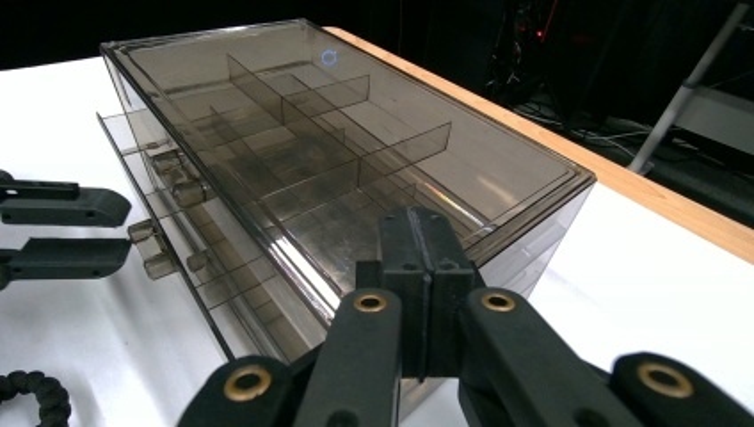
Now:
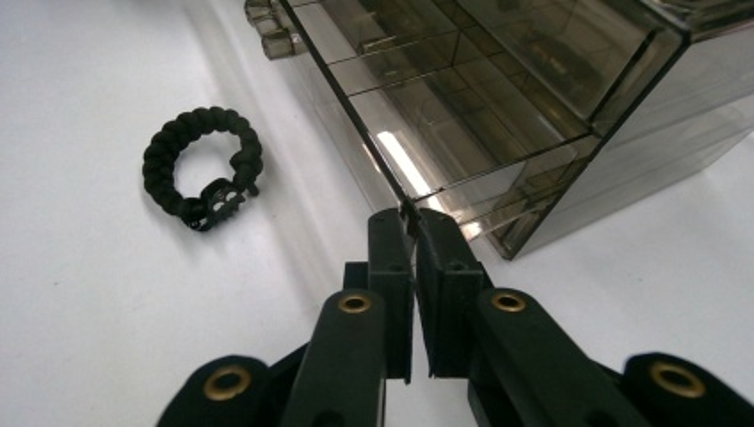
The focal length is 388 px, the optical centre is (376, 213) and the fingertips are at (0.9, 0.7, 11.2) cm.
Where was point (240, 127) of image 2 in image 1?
[43, 390]
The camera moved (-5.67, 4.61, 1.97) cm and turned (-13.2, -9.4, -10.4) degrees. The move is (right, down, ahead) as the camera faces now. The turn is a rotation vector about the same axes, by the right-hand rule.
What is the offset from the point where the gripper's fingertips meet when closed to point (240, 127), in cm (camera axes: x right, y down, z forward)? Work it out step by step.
Same point in image 1: (43, 390)
Lens distortion: small
With the camera's turn undone = (43, 390) rotated by (13.2, 9.4, 10.4) degrees = (140, 231)
Shift in y = 231 - 127 = 104 px
Pixels from centre = 231 - 213 = 18 px
Depth = (focal length · move down - pixels from centre · move ahead) / shift = (388 · 4.61 - 18 · 1.97) / 104 = (1788.68 - 35.46) / 104 = 1753.22 / 104 = 16.9 cm
Right of the camera = (x - centre x) · depth / focal length = (240 - 376) · 16.9 / 388 = -5.9 cm
Down from the camera = (y - centre y) · depth / focal length = (127 - 213) · 16.9 / 388 = -3.7 cm
Offset = (right, down, depth) - fingertips = (-5.9, -3.7, 16.9) - (0.9, 0.7, 11.2) = (-6.8, -4.4, 5.7) cm
Between the fingers? no
